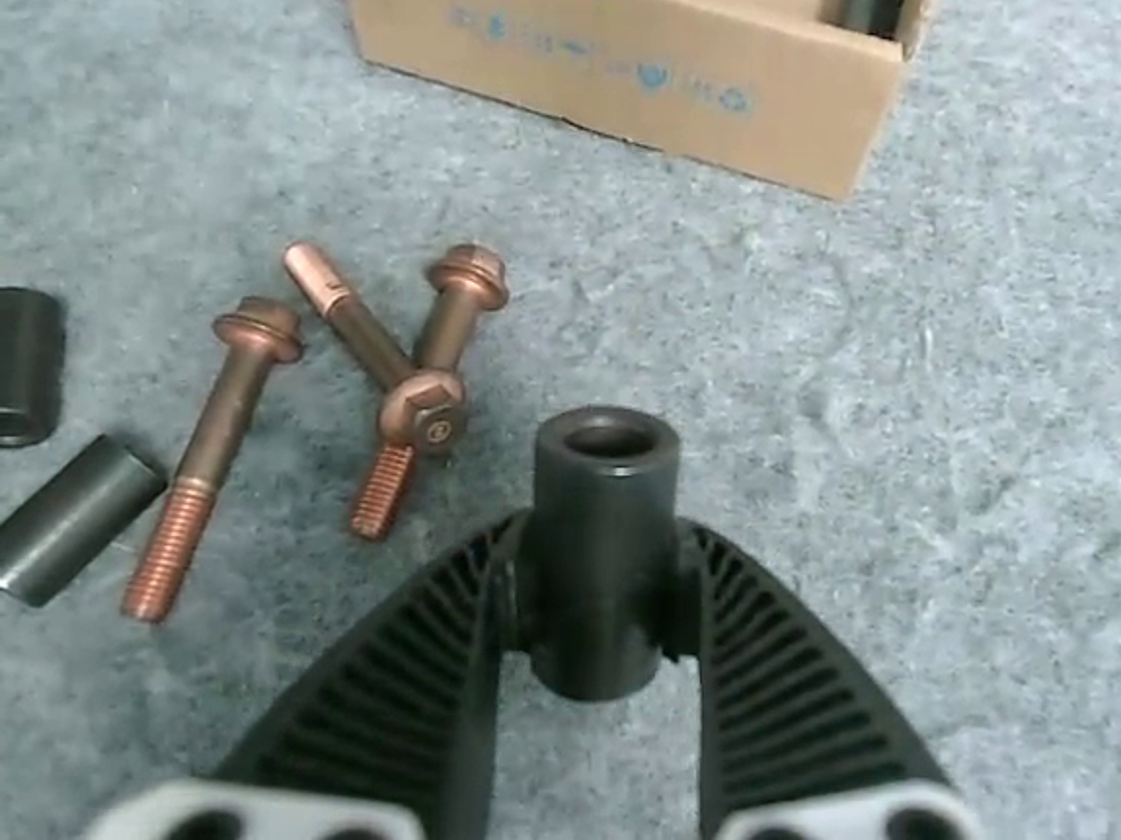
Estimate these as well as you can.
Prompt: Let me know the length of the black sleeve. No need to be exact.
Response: ~4 cm.

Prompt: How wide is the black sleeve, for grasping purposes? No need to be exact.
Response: ~2 cm.

